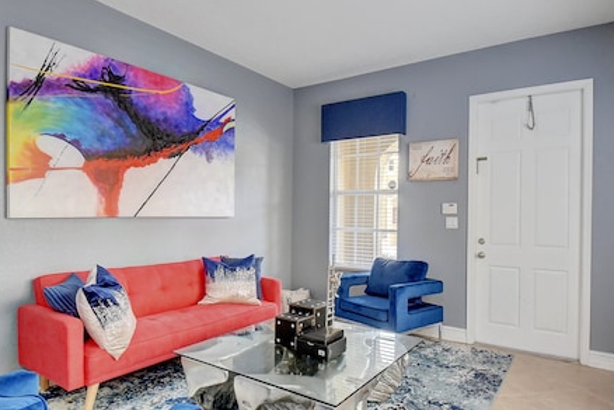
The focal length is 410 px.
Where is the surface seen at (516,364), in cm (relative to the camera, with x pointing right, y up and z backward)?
(170, -129, -318)

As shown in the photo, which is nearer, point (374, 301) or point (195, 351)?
point (195, 351)

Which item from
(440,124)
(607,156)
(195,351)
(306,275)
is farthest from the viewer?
(306,275)

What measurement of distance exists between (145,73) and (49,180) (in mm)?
1157

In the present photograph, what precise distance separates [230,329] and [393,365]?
4.70 ft

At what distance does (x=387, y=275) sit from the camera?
3.86 m

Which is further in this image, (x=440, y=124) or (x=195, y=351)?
(x=440, y=124)

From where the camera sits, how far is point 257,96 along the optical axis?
4.58 meters

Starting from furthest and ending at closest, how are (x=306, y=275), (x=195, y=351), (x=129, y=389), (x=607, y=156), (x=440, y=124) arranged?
(x=306, y=275) > (x=440, y=124) > (x=607, y=156) > (x=129, y=389) > (x=195, y=351)

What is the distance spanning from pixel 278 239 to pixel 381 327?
1.84 m

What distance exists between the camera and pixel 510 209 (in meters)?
3.62

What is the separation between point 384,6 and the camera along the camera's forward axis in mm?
3136

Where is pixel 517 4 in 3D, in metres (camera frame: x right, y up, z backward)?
(1.56, 1.46, -3.05)

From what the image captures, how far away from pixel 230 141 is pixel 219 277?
1408mm

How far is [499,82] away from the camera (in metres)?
3.70

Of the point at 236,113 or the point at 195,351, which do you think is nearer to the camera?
the point at 195,351

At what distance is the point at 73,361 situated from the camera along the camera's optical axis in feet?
7.36

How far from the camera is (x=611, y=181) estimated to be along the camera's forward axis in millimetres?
3171

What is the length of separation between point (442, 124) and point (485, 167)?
0.60 metres

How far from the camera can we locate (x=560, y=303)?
3370mm

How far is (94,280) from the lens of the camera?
273 cm

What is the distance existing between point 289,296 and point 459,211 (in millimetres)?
2034

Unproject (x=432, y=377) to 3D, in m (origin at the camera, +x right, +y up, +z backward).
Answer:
(0.93, -1.27, -2.91)
